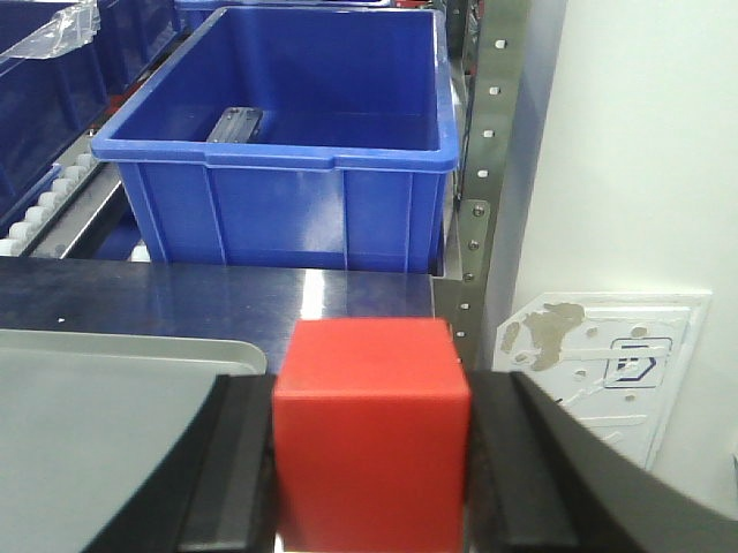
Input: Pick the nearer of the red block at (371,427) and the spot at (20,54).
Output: The red block at (371,427).
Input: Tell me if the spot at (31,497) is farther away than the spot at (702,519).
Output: Yep.
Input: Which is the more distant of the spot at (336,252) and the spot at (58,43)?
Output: The spot at (58,43).
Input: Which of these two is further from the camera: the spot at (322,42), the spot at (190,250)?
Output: The spot at (322,42).
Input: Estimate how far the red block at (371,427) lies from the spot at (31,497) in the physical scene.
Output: About 367 millimeters.
